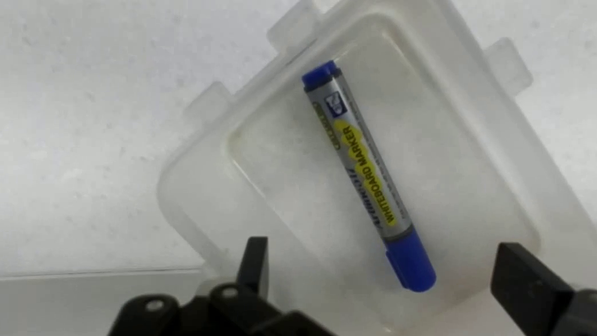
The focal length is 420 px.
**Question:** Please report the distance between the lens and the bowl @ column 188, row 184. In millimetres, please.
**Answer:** 235 millimetres.

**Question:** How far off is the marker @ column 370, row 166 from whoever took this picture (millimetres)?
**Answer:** 200 millimetres.

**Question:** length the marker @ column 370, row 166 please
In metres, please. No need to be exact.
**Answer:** 0.13 metres.

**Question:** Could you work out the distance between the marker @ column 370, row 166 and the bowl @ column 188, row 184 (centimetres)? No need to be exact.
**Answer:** 10 centimetres.

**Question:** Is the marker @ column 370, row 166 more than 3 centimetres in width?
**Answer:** No.

